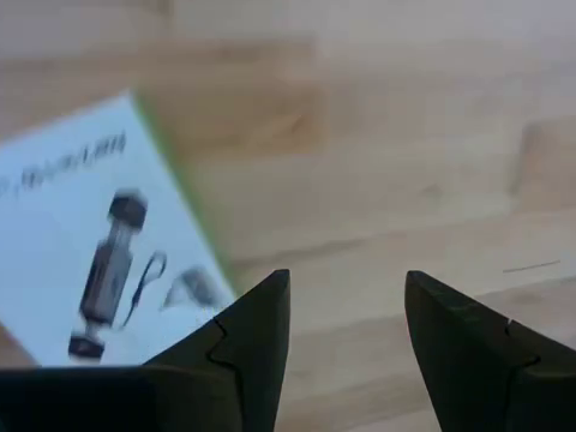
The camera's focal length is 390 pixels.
Q: Tell me how far into the scene the white card at pixel (59, 240) sits, measured from the camera.
A: around 15.3 centimeters
Q: For this image, determine the depth of the spot at pixel (11, 144).
A: around 13.8 centimeters
Q: Looking at this photo, is the spot at pixel (19, 323) or the spot at pixel (288, 39) farther from where the picture was taken?
A: the spot at pixel (19, 323)
Q: How far is the spot at pixel (474, 139) from me, looking through this camera?
A: around 16.6 centimeters
Q: closer to camera: the spot at pixel (379, 229) or the spot at pixel (151, 147)?
A: the spot at pixel (151, 147)
Q: How far back from the lens is the spot at pixel (9, 113)?
A: around 13.4 centimeters
Q: The spot at pixel (19, 323) and the white card at pixel (59, 240): distance?
A: around 4.2 centimeters
